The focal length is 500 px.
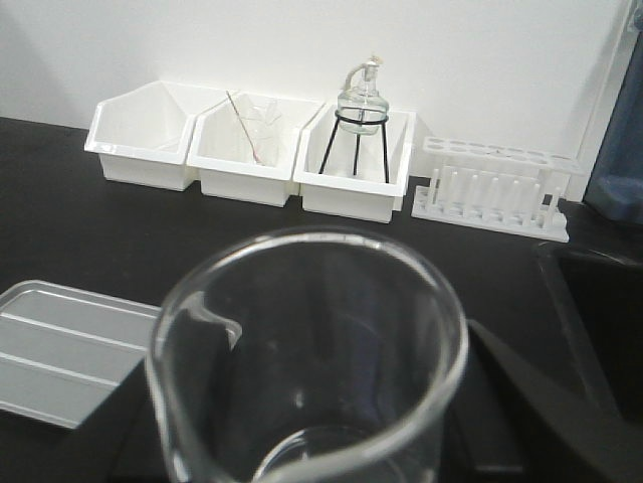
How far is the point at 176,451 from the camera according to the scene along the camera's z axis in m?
0.08

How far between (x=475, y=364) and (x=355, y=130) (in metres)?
0.65

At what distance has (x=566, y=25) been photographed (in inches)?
29.16

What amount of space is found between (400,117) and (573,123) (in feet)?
0.89

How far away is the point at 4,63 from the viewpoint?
0.96 m

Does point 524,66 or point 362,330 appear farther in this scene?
point 524,66

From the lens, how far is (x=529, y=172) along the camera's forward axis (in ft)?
2.32

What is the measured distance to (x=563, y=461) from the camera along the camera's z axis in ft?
0.23

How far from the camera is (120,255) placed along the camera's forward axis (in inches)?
23.12

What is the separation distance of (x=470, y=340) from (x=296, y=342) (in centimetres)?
4.2

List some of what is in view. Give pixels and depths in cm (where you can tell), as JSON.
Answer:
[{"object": "small clear empty beaker", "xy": [306, 352]}, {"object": "silver tray", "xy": [60, 352], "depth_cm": 43.6}]

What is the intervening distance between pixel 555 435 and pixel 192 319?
2.66 inches

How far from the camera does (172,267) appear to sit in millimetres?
572

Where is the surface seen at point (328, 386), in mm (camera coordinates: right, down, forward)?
(2, 40, 125)

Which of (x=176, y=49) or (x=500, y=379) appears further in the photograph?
(x=176, y=49)

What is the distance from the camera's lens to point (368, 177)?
0.85 m

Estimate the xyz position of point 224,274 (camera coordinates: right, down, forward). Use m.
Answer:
(-0.022, 0.011, 0.112)

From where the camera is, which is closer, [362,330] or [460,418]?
[460,418]
